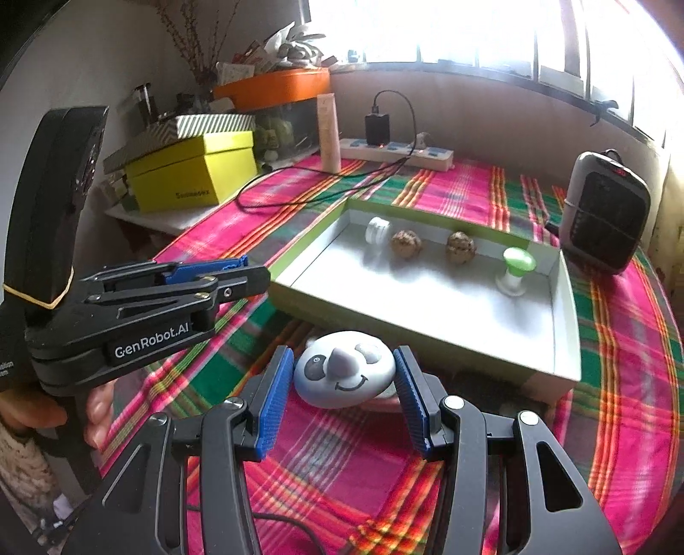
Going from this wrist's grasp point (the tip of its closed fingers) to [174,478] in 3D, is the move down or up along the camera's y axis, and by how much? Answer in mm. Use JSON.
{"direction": "down", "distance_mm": 18}

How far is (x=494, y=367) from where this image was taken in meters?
0.133

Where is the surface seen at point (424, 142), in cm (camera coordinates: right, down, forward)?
(17.0, -28.9, 45.1)

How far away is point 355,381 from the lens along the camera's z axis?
99 millimetres

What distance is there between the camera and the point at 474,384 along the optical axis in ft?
0.448

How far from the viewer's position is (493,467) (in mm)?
110

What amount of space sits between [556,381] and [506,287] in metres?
0.112

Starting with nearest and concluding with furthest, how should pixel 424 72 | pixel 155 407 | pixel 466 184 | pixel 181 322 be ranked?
pixel 181 322 → pixel 155 407 → pixel 466 184 → pixel 424 72

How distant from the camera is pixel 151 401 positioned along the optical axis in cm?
16.0

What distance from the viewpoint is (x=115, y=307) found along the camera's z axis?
0.075 meters

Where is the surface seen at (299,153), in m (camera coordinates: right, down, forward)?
(-0.096, -0.317, 0.565)

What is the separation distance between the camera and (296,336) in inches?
7.90

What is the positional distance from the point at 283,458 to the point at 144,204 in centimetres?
59.0

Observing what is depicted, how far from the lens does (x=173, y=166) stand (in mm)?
367

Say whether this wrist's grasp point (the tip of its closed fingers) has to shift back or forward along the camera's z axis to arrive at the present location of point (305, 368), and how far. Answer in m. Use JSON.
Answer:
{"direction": "back", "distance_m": 0.021}

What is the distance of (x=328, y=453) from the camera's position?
135 mm

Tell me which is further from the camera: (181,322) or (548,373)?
(548,373)

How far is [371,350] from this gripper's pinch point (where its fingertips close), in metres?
0.026

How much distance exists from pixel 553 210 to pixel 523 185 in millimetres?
92

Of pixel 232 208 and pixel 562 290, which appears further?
pixel 232 208

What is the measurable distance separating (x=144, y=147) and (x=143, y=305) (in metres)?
0.441

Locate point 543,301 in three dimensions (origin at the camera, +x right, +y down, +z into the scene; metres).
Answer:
(0.190, 0.014, 0.190)

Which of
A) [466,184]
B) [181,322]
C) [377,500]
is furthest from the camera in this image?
[466,184]

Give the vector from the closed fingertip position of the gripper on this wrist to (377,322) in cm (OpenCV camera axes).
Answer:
(2.2, -1.4, 3.2)

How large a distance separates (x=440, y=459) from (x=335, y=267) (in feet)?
0.667

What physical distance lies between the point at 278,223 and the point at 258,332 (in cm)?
17.1

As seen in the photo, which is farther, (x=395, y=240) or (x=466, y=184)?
(x=466, y=184)
